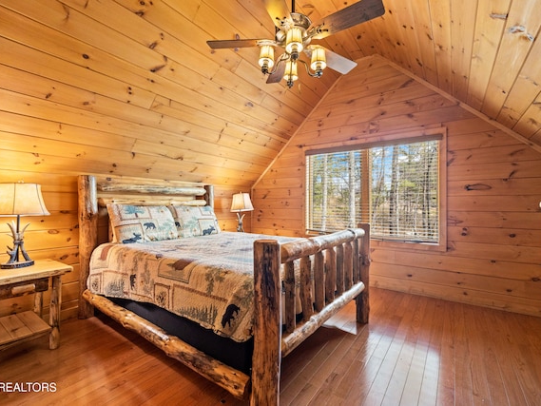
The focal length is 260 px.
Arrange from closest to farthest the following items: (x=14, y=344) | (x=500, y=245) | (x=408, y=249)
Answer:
1. (x=14, y=344)
2. (x=500, y=245)
3. (x=408, y=249)

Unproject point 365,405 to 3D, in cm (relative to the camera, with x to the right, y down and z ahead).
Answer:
(51, 109, 138)

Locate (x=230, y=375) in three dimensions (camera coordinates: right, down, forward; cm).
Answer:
(-20, 87, 131)

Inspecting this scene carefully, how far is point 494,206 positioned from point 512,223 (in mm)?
218

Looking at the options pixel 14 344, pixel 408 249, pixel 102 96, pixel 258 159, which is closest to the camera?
pixel 14 344

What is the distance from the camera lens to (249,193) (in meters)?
4.51

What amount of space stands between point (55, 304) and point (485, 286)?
3.90 meters

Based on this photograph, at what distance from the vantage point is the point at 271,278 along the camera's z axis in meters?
1.21

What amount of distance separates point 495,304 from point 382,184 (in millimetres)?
1679

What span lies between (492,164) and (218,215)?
349 centimetres

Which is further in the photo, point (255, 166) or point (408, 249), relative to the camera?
point (255, 166)

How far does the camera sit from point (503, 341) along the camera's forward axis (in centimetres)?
198

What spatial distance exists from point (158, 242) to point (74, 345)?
961 millimetres

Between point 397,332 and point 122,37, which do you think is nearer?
point 122,37

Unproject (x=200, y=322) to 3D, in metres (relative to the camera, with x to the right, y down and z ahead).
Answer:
(-0.40, 0.68, 1.47)

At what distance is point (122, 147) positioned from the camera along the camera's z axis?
2600 millimetres

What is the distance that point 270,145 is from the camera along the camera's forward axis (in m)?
3.90

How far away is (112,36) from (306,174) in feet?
9.10

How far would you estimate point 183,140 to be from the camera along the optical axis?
294 cm

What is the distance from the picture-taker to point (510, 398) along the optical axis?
1404 mm

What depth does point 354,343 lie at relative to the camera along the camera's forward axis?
1.99 meters

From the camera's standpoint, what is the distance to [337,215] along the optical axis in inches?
144

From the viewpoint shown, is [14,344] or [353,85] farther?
[353,85]
